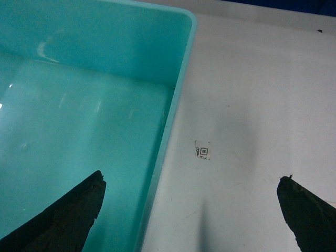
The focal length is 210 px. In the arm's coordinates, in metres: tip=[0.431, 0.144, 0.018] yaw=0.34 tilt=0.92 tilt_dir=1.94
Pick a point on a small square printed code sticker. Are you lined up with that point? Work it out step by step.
Small square printed code sticker: pixel (202, 151)
Spot straight below the gripper: (184, 198)
Error right in the picture ≈ 0.020 m
Error up in the picture ≈ 0.047 m
Picture right, in the arm's axes = (cos(yaw), sin(yaw)) = (cos(0.34), sin(0.34)) = (0.943, 0.333)
Picture up, in the arm's axes = (-sin(yaw), cos(yaw)) = (-0.333, 0.943)
Move = error right × picture right + error up × picture up = 0.020 × (0.943, 0.333) + 0.047 × (-0.333, 0.943) = (0.003, 0.051) m
Target = tip + move = (0.431, 0.144) + (0.003, 0.051) = (0.434, 0.195) m
Distance to move = √(0.003² + 0.051²) = 0.051 m
Lined up (within 0.02 m)? 0.051 ≥ 0.02, so no
